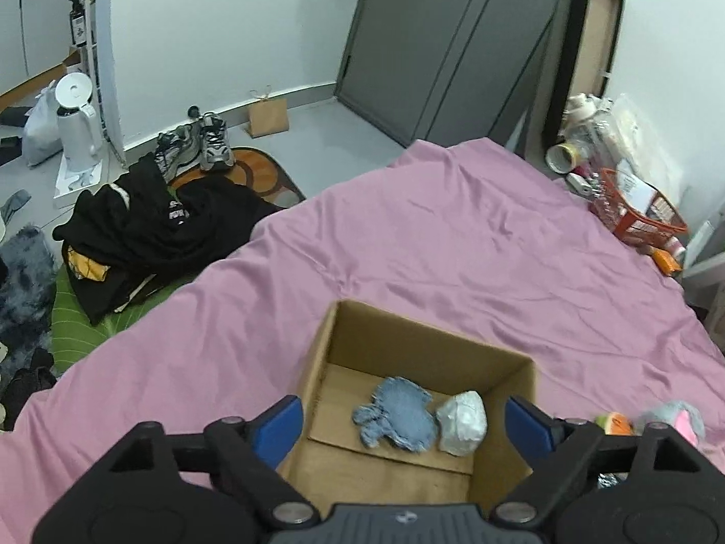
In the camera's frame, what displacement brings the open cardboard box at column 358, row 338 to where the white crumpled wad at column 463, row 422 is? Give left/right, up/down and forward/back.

0.079 m right, then 0.066 m down, then 0.003 m forward

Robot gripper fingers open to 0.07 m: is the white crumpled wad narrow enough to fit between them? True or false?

true

